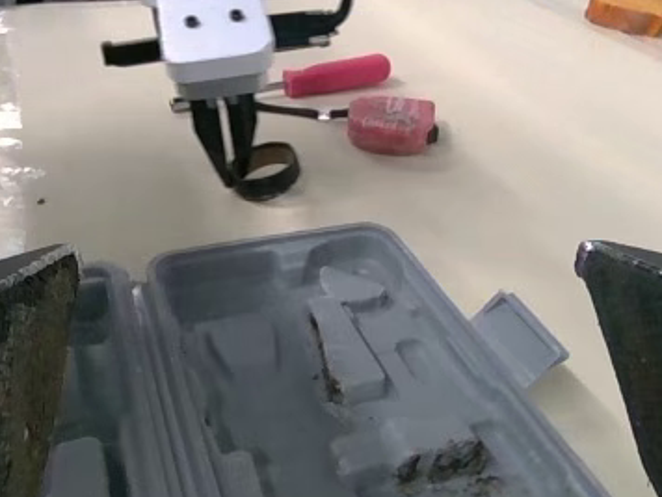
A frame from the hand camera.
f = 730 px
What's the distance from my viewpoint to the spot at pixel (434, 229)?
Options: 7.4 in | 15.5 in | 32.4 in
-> 15.5 in
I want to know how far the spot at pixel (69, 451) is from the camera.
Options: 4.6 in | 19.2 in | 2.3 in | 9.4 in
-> 9.4 in
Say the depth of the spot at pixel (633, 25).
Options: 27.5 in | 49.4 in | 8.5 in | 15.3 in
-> 27.5 in
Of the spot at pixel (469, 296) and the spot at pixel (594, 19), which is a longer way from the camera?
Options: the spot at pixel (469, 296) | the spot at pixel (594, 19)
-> the spot at pixel (594, 19)
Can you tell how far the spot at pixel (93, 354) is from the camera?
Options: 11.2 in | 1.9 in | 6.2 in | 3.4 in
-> 11.2 in
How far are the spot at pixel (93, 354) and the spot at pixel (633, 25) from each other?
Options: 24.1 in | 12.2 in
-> 24.1 in
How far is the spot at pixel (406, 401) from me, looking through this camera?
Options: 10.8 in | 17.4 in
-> 10.8 in
